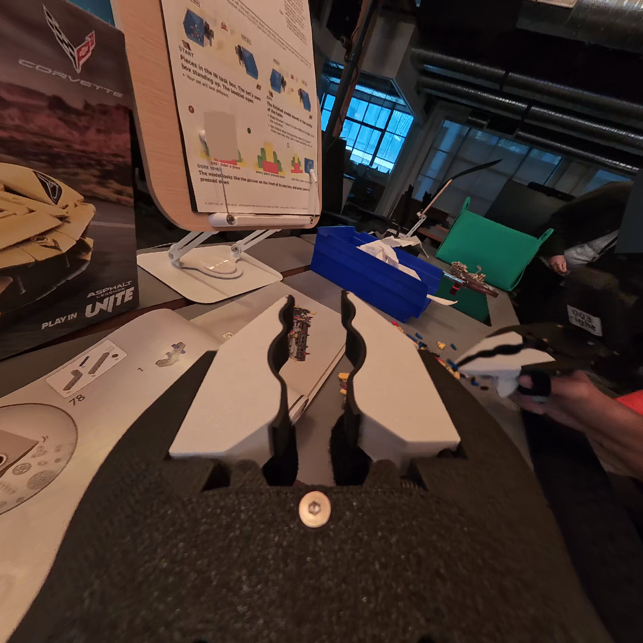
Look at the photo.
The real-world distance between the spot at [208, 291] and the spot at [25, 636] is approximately 0.423 meters.
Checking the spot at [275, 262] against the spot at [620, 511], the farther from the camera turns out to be the spot at [275, 262].
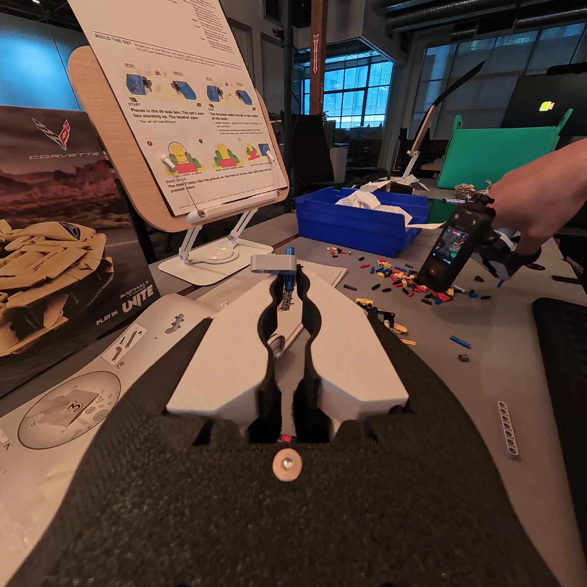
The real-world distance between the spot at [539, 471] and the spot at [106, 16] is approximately 0.687 meters.
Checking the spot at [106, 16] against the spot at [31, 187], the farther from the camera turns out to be the spot at [106, 16].
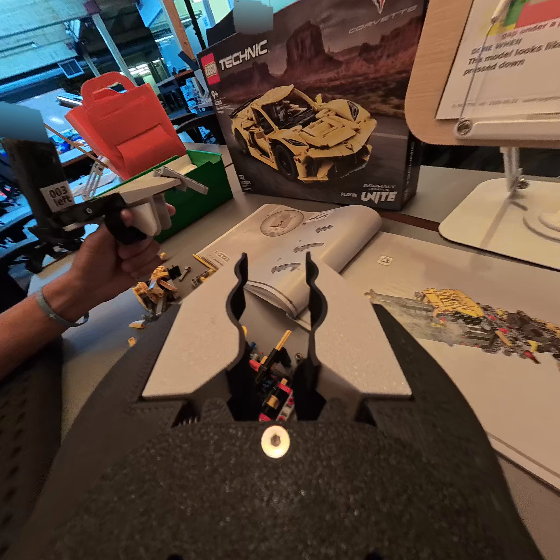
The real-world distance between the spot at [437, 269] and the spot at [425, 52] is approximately 0.221 meters.
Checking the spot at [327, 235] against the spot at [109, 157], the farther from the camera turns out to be the spot at [109, 157].
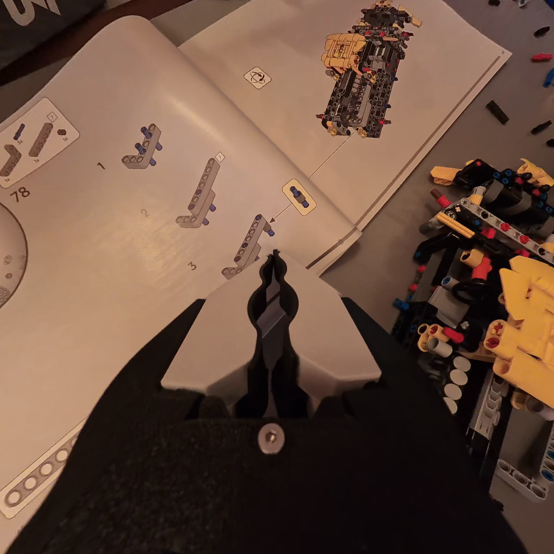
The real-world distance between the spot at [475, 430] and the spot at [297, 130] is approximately 0.212 meters.
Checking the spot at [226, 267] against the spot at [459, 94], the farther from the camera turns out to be the spot at [459, 94].
